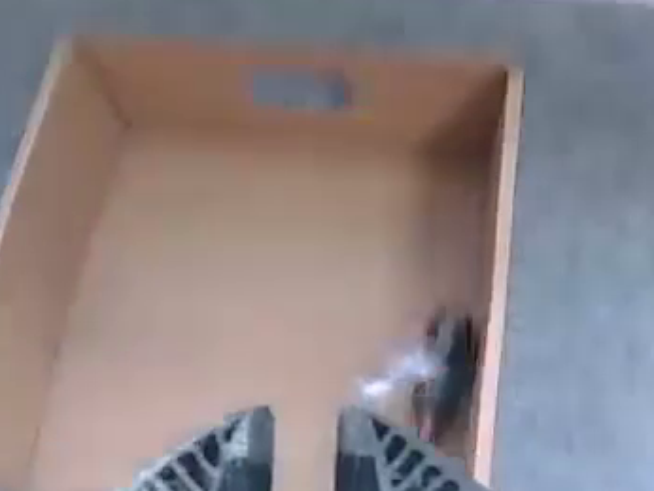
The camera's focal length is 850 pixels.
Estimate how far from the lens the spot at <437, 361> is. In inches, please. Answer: 13.4 inches
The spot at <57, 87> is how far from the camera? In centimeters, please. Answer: 34.4 centimeters
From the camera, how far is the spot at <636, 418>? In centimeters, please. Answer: 32.5 centimeters
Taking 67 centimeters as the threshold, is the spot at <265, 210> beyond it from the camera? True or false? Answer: false
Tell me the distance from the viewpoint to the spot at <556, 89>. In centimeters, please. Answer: 38.9 centimeters
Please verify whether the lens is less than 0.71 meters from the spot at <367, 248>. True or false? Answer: true
